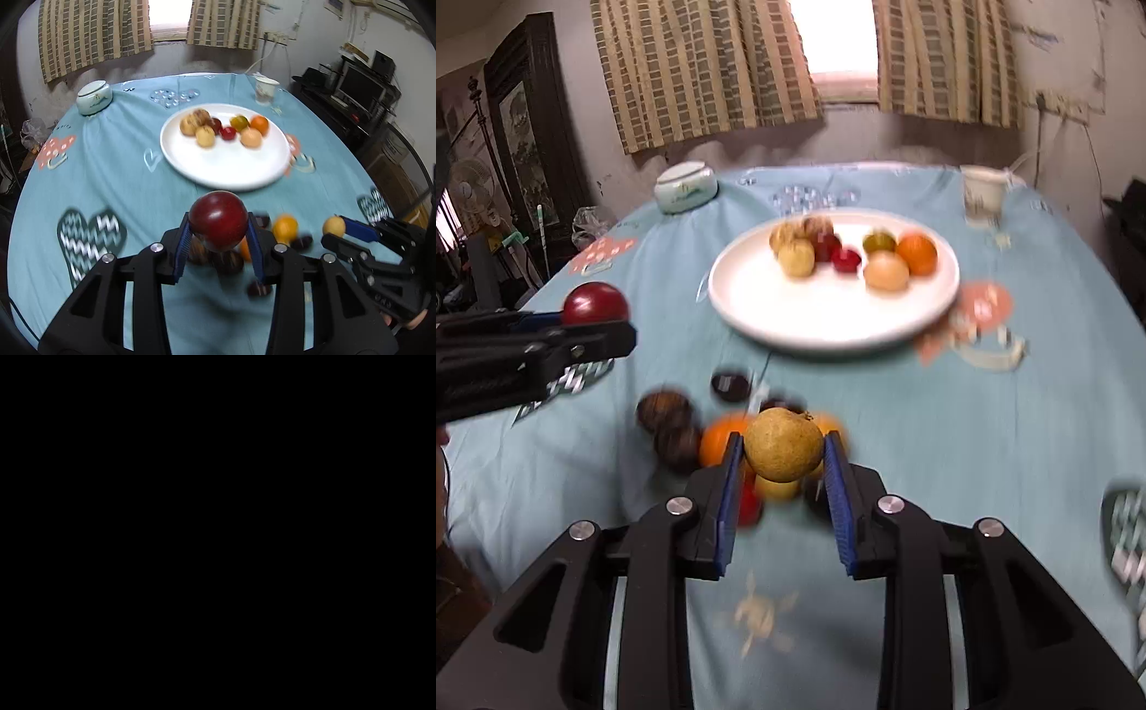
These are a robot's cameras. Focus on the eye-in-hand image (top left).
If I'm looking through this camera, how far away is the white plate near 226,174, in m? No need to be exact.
about 0.29 meters
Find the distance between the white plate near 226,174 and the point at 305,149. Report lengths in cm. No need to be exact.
about 22 centimeters
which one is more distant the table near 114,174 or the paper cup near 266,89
the paper cup
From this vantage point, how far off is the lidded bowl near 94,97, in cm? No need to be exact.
about 37 centimeters
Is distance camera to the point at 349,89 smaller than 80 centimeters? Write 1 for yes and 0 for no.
0
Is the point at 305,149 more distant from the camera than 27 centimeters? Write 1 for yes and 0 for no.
1
